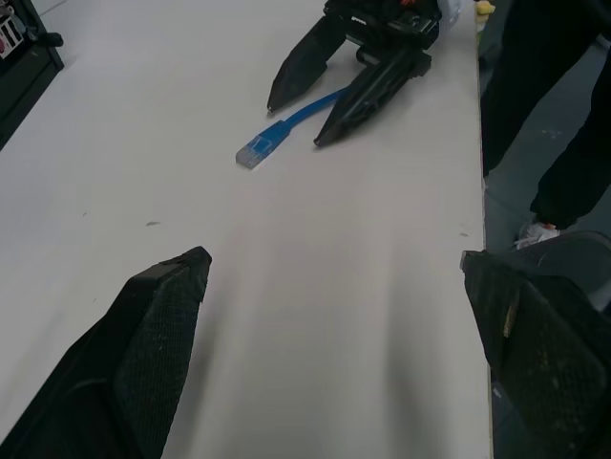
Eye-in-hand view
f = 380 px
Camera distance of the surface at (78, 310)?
That's 6.5 inches.
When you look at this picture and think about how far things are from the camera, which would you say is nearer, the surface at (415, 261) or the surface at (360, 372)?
The surface at (360, 372) is the nearer one.
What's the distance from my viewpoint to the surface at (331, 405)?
Close to 5.5 inches.
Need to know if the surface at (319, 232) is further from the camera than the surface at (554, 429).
yep
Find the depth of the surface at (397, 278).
Its depth is about 6.8 inches.
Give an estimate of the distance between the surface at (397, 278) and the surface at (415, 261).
approx 0.5 inches
